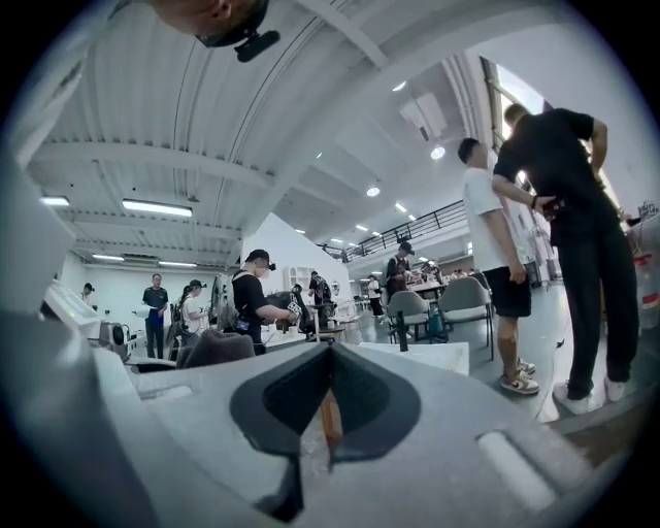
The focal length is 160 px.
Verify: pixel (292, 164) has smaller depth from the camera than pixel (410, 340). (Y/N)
Y

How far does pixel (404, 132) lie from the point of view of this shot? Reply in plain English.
Estimated at 3.46 meters.

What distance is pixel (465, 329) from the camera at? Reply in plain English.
Somewhere near 1.87 meters.

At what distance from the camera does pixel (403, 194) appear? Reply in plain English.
That's 5.40 meters.

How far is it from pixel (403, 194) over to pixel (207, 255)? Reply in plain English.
They're about 7.08 meters apart.

